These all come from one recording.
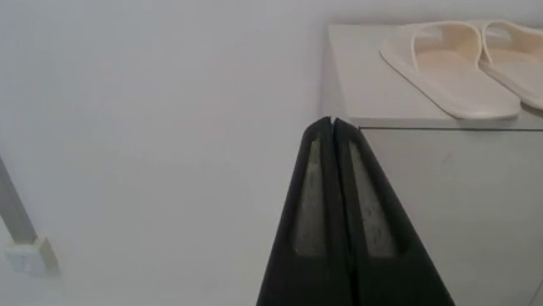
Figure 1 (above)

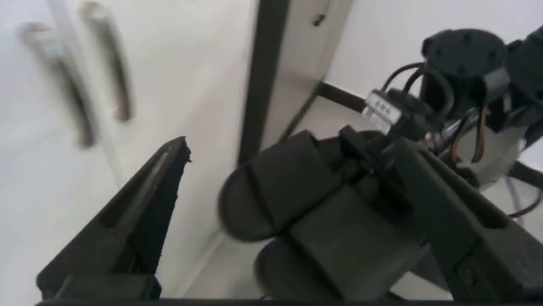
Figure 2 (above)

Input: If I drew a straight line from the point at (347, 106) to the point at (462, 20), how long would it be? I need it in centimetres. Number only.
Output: 58.1
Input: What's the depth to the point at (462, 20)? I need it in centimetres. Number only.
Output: 104.1
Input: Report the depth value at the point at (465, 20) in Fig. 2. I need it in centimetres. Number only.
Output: 104.0
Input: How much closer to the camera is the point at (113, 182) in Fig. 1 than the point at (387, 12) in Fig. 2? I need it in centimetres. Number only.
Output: 42.0
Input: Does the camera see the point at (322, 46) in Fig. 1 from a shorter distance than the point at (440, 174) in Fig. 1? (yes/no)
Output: No
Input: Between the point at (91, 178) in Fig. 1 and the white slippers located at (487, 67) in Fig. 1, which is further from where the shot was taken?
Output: point at (91, 178) in Fig. 1
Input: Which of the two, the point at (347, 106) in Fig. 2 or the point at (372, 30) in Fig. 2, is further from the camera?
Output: point at (347, 106) in Fig. 2
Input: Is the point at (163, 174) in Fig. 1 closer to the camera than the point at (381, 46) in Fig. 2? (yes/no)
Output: Yes
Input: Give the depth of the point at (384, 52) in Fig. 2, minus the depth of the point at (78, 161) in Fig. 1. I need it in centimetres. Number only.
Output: 55.7
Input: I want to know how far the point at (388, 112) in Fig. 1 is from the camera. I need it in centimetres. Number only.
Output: 31.0
